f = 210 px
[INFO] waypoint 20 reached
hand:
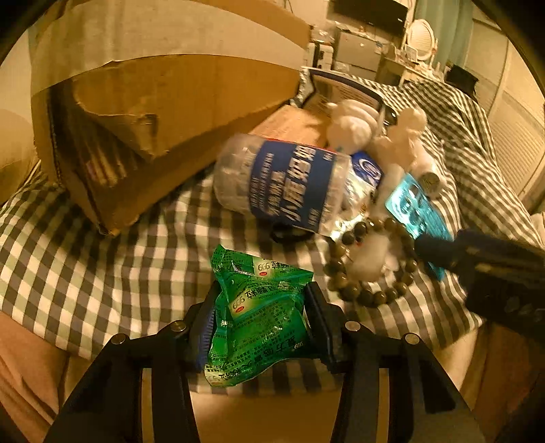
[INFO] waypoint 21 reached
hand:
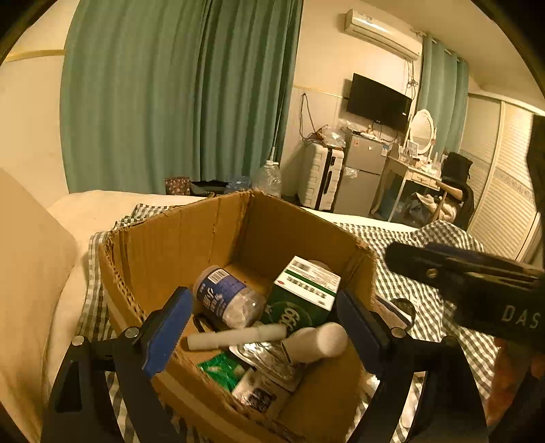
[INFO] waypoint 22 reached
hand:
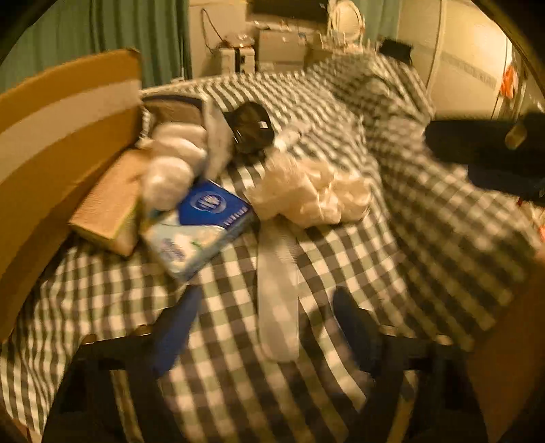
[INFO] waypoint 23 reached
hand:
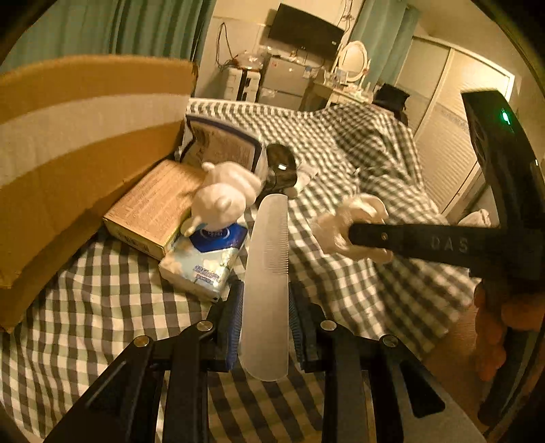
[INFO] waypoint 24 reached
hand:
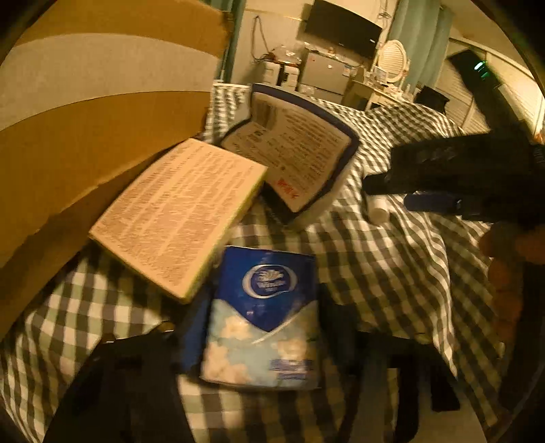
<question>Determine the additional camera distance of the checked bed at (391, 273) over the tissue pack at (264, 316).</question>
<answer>about 5.3cm</answer>
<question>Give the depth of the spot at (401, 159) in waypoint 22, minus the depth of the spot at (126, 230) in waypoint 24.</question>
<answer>7.3cm</answer>
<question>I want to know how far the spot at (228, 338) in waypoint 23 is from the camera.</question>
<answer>about 7.4cm</answer>
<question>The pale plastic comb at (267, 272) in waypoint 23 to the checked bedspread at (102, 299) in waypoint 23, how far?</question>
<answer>about 13.4cm</answer>
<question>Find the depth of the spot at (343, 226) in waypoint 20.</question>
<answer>about 16.4cm</answer>
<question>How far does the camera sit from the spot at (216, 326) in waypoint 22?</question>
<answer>about 11.2cm</answer>
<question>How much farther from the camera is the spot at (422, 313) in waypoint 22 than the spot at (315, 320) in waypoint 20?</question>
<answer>2.5cm</answer>
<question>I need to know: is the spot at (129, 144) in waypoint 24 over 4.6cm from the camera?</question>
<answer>yes</answer>
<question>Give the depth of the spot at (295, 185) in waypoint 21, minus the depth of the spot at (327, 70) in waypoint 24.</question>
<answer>92.6cm</answer>
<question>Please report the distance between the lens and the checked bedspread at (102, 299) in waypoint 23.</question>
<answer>about 12.3cm</answer>
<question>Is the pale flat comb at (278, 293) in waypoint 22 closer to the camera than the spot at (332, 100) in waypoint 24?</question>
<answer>yes</answer>
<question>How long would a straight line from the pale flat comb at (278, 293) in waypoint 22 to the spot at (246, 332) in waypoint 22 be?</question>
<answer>about 3.1cm</answer>
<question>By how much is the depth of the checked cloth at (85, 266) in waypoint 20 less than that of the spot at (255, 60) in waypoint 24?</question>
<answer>129.5cm</answer>
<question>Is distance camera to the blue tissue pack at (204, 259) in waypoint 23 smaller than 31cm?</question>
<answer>yes</answer>
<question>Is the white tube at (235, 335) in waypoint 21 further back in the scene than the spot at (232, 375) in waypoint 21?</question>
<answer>yes</answer>
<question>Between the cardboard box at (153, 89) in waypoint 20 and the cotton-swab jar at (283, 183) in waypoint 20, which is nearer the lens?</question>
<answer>the cardboard box</answer>
